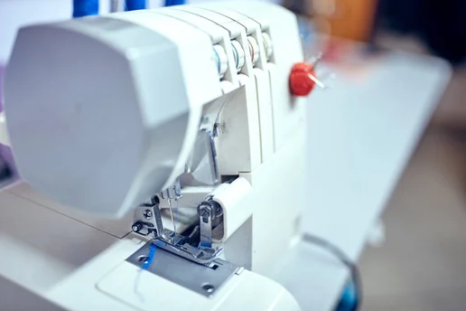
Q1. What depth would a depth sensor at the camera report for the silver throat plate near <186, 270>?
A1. I'd say 59 centimeters.

